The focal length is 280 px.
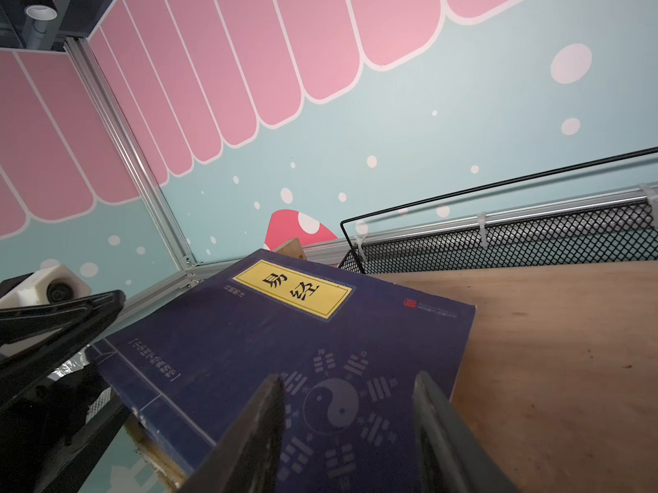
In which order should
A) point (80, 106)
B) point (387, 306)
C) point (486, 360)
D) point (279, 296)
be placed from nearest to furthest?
point (486, 360), point (387, 306), point (279, 296), point (80, 106)

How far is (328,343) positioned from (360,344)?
1.9 centimetres

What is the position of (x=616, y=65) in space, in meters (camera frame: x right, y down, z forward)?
(0.261, -0.153, 0.225)

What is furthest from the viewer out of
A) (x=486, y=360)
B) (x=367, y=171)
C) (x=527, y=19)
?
(x=367, y=171)

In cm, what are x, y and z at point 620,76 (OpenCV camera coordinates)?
(26.5, -14.5, 22.6)

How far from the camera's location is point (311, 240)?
517 millimetres

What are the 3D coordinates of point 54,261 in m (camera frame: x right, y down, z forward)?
(-0.535, 0.027, 0.582)

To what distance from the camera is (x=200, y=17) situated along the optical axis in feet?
1.500

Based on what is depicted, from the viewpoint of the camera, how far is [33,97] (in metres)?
0.579

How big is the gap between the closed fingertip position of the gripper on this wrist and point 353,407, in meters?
0.040

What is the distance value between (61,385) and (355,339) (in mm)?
189

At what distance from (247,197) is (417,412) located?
53.7 centimetres

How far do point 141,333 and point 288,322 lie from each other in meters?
0.094

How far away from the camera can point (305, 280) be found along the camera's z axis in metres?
0.214

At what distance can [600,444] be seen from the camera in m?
0.095

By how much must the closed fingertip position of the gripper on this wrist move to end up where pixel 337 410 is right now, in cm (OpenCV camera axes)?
(-0.2, 2.3, 3.3)

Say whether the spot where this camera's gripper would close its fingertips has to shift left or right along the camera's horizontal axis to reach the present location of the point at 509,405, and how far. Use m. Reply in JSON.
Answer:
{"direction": "right", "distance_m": 0.075}

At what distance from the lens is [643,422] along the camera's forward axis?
0.313 ft

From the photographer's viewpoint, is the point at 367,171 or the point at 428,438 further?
the point at 367,171

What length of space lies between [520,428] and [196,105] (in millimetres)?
631

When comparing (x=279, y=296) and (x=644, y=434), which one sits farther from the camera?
(x=279, y=296)

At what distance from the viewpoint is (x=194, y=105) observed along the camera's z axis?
0.541 metres

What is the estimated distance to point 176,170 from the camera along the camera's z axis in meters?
0.651

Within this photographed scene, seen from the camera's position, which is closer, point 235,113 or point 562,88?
point 562,88

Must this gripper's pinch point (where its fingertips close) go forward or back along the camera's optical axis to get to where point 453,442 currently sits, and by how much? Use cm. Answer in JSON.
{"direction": "back", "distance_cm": 2.9}

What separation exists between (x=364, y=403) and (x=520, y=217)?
262mm

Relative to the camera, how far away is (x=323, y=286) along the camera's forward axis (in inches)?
8.02
